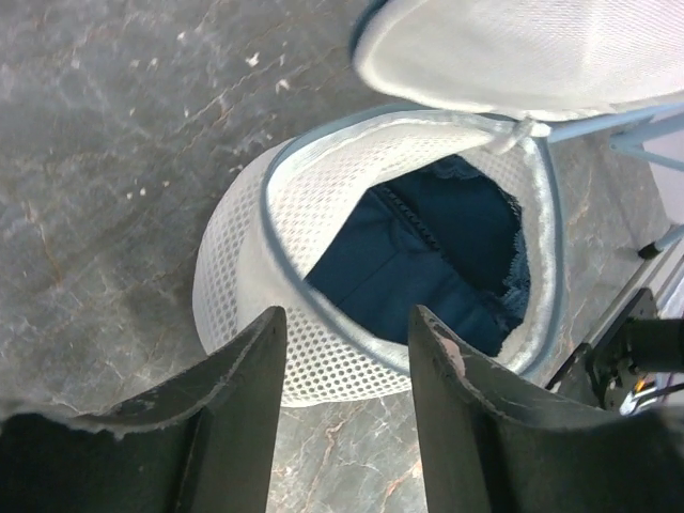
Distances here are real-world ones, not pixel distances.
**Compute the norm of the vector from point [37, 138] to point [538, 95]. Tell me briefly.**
Looks like 22.6 centimetres.

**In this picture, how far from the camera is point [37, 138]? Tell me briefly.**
The depth is 22.5 centimetres.

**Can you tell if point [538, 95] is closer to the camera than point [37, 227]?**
yes

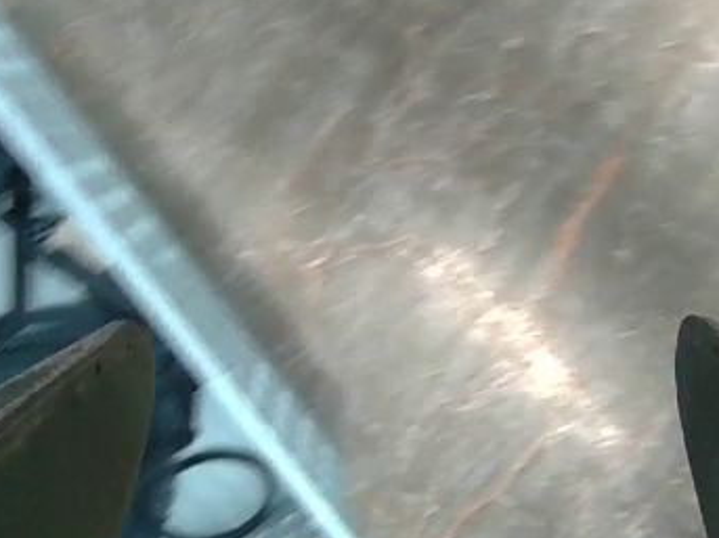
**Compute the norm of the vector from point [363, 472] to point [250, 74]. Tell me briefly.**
Looks like 17.9 centimetres.

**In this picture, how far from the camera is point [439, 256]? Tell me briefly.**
The depth is 38.1 centimetres.

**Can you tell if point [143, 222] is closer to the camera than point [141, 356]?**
no

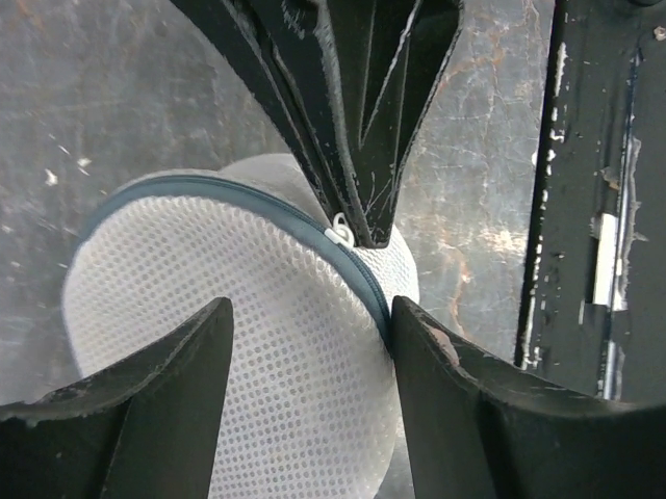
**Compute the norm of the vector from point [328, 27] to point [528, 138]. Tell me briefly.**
Looks like 29.7 centimetres.

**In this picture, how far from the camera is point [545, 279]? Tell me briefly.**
The depth is 33.9 centimetres.

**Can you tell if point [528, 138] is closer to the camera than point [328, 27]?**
no

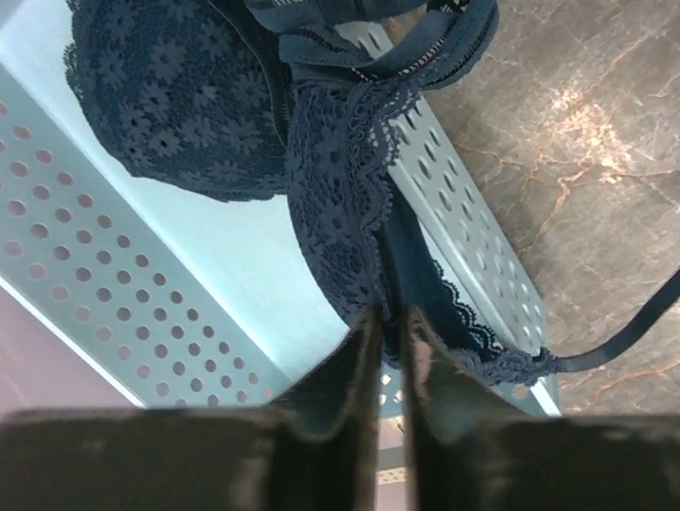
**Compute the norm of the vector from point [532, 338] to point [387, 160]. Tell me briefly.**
Looks like 11.6 centimetres.

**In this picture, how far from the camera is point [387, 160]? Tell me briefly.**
The depth is 13.7 centimetres.

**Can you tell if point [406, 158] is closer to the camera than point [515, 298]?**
yes

